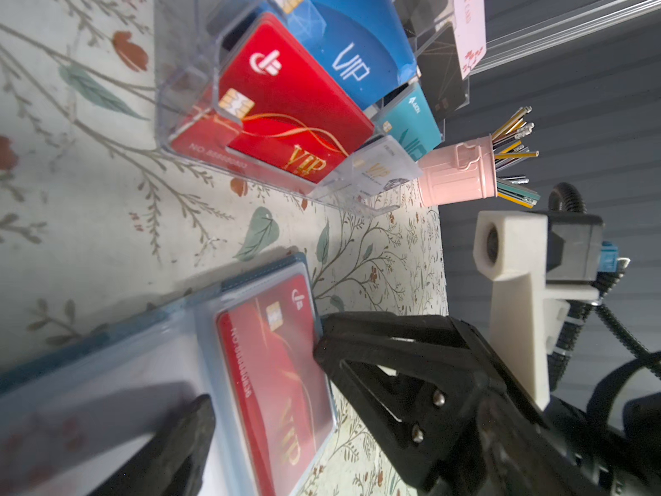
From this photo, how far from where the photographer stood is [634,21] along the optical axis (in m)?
0.499

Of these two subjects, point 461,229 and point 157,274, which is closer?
point 157,274

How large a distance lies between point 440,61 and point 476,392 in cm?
17.5

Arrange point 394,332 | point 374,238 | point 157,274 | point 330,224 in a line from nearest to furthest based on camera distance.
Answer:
1. point 157,274
2. point 394,332
3. point 330,224
4. point 374,238

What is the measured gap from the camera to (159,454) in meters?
0.071

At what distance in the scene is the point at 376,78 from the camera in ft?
0.459

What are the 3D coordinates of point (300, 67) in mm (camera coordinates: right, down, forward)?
(-11, -61, 102)

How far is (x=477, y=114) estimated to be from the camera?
2.108ft

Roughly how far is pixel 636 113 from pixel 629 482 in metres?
0.667

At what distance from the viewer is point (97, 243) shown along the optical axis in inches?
3.47

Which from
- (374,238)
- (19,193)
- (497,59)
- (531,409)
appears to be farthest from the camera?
(497,59)

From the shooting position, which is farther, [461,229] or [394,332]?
[461,229]

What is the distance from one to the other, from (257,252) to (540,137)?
690 millimetres

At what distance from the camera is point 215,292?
116 mm

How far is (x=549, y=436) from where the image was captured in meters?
0.118

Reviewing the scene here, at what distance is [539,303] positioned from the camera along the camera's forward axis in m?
0.126

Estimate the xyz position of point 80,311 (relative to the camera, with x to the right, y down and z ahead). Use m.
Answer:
(-0.070, 0.017, 0.084)

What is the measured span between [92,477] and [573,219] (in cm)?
19.3

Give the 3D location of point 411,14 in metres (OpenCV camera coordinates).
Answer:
(0.039, -0.105, 0.134)

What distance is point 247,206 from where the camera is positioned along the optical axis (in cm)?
14.0

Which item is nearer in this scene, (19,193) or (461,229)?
(19,193)

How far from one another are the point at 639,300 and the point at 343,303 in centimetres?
64.5

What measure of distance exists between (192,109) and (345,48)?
2.64 inches
